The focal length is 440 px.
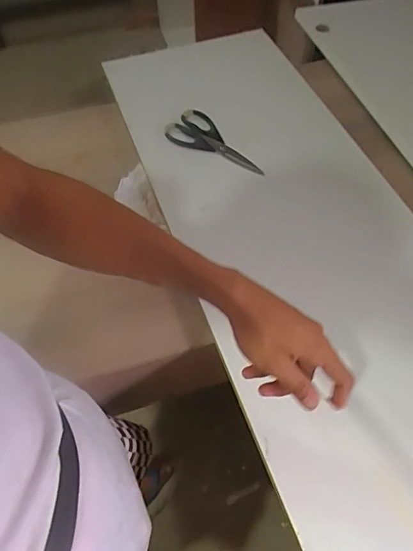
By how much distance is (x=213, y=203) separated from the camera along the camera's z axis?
2.513 ft

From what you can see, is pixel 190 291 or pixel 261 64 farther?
pixel 261 64

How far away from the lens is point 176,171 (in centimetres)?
81.8

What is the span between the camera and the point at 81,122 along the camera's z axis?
2.606 ft

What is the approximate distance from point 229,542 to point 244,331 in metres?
1.057

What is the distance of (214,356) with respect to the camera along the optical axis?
0.681 metres

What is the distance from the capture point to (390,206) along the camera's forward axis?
28.97 inches

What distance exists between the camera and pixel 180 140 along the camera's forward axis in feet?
2.640

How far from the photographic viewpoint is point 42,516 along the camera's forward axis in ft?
1.098

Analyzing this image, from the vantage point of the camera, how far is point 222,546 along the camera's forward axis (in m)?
1.207

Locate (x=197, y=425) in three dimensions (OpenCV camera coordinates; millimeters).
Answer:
(-28, 446, 1301)

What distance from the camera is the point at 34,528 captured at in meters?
0.327

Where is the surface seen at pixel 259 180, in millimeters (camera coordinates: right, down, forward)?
(94, -167, 771)

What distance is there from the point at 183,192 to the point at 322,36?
18.21 inches

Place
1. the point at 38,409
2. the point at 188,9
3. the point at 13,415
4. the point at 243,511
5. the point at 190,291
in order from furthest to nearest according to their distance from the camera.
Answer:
the point at 188,9 → the point at 243,511 → the point at 190,291 → the point at 38,409 → the point at 13,415

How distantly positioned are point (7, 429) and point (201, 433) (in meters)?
1.048

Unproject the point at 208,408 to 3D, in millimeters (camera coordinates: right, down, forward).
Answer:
(5, 389, 1283)

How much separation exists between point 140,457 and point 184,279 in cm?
40.5

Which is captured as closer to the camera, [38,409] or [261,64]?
[38,409]

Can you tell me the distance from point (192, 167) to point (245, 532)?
1.001 meters

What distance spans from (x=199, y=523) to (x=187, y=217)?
0.927 meters

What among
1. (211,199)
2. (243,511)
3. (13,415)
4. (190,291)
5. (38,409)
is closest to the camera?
(13,415)

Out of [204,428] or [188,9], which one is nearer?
[204,428]
